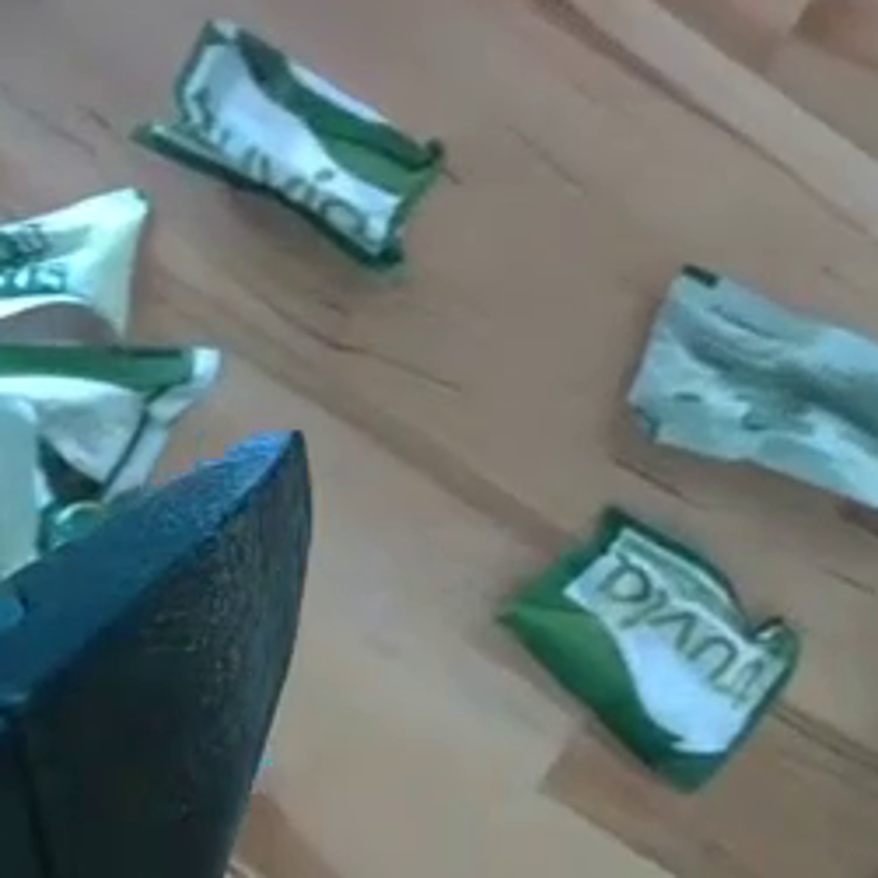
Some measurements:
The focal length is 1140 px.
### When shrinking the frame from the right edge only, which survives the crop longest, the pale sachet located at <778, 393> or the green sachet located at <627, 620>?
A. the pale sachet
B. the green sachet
B

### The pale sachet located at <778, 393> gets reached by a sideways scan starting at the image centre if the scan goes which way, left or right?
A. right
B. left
A

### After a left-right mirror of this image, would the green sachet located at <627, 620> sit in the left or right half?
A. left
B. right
A

